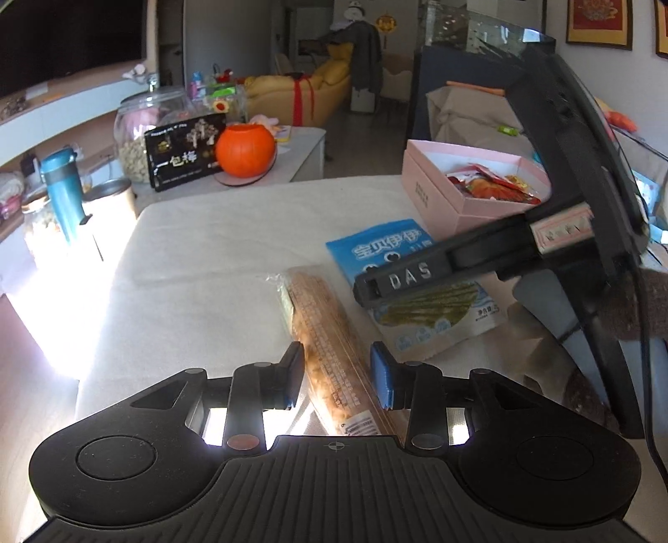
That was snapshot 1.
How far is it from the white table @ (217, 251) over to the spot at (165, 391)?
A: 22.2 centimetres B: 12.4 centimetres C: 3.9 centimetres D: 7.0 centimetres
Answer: A: 22.2 centimetres
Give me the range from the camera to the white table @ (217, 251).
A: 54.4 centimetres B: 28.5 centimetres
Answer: B: 28.5 centimetres
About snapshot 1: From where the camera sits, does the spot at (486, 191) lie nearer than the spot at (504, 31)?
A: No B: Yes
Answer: B: Yes
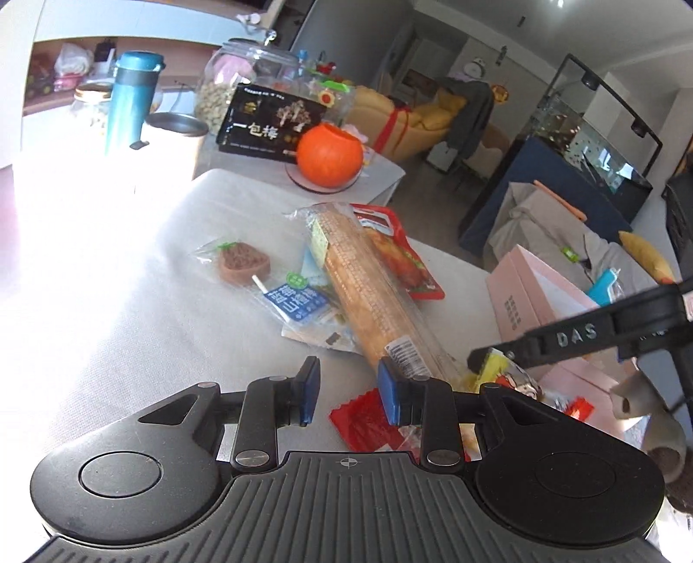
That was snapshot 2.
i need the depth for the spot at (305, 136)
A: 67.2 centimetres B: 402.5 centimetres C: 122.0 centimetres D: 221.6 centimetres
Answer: A: 67.2 centimetres
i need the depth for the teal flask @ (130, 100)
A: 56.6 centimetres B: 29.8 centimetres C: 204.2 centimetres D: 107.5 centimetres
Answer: B: 29.8 centimetres
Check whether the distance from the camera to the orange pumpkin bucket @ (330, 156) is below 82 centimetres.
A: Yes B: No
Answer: A: Yes
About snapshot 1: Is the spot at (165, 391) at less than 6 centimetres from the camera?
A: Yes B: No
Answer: B: No
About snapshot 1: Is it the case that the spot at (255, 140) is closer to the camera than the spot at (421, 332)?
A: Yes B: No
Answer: B: No
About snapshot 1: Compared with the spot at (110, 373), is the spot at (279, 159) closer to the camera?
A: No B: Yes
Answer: A: No
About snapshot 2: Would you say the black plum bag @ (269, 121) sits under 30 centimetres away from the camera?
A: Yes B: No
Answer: B: No
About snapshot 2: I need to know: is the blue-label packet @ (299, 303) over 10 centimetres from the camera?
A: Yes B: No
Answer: A: Yes
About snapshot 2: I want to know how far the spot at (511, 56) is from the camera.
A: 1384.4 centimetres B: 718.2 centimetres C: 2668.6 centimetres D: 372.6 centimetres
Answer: D: 372.6 centimetres
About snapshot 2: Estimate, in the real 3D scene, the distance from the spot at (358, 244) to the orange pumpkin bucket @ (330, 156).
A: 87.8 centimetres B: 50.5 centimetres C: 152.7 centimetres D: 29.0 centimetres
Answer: B: 50.5 centimetres
